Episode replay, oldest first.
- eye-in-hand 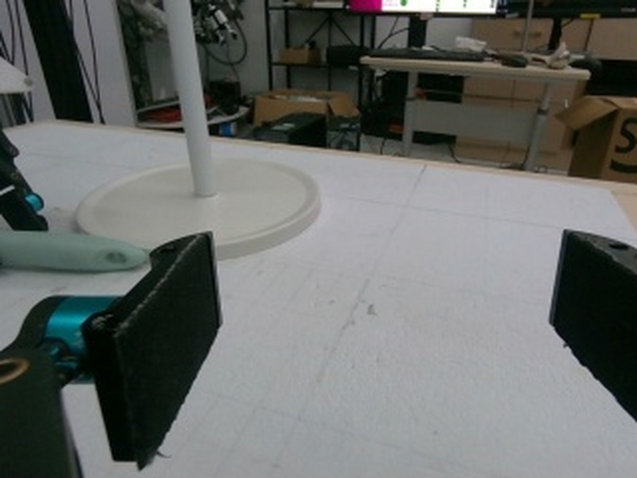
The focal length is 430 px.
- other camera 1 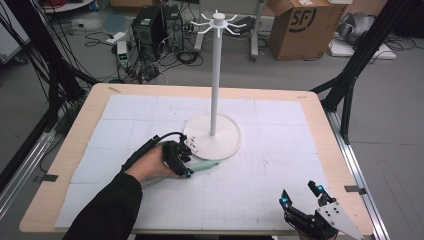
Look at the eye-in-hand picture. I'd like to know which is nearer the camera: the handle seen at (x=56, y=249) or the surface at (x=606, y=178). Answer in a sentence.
Looking at the handle seen at (x=56, y=249) and the surface at (x=606, y=178), the camera sits closer to the handle seen at (x=56, y=249).
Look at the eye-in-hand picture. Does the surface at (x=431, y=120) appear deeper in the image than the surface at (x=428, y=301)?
yes
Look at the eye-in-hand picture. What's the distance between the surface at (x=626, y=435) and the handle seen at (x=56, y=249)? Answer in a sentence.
The vector from the surface at (x=626, y=435) to the handle seen at (x=56, y=249) has a length of 13 inches.
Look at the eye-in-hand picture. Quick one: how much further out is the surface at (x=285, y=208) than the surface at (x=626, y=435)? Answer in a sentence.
The front-to-back separation from the surface at (x=626, y=435) back to the surface at (x=285, y=208) is 7 inches.
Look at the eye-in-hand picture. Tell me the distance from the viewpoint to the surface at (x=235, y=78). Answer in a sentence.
Relative to the camera, the surface at (x=235, y=78) sits at a depth of 134 inches.
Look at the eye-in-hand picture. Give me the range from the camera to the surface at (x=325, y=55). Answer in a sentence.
The surface at (x=325, y=55) lies at roughly 124 inches from the camera.
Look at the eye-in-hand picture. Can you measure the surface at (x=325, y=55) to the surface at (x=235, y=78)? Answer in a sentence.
The vector from the surface at (x=325, y=55) to the surface at (x=235, y=78) has a length of 30 inches.
